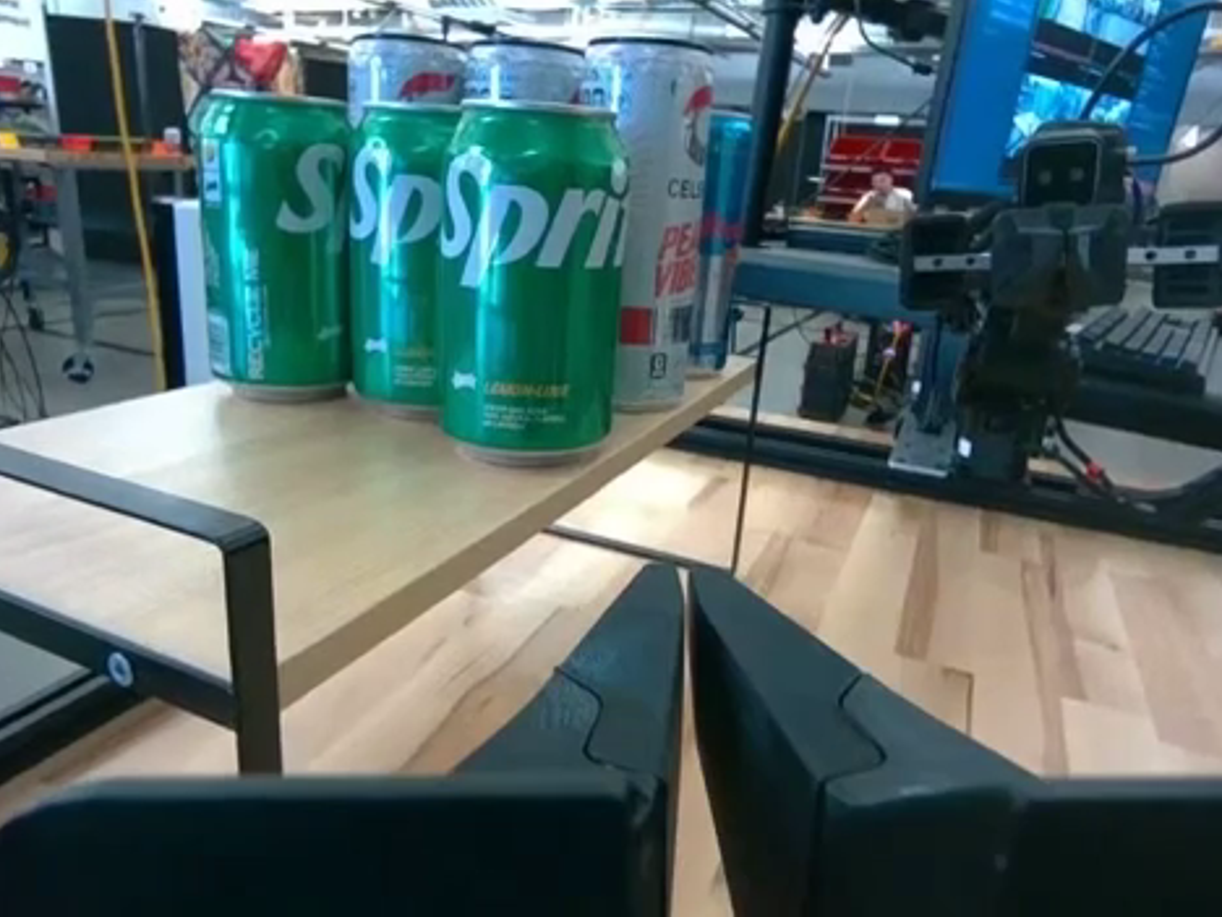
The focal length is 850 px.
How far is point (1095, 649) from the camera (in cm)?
49.6
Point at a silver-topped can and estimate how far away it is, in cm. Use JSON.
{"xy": [523, 69], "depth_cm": 36.8}
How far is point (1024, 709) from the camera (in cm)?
43.2
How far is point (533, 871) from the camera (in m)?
0.036
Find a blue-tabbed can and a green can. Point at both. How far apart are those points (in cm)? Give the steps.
Blue-tabbed can: pixel (737, 124), depth ≈ 42.1 cm
Green can: pixel (272, 137), depth ≈ 32.1 cm
Difference across the image ≈ 19.7 cm
Depth difference = 42.1 - 32.1 = 10.0 cm
Total distance = √(difference across the image² + depth difference²) = √(19.7² + 10.0²) = 22.1 cm
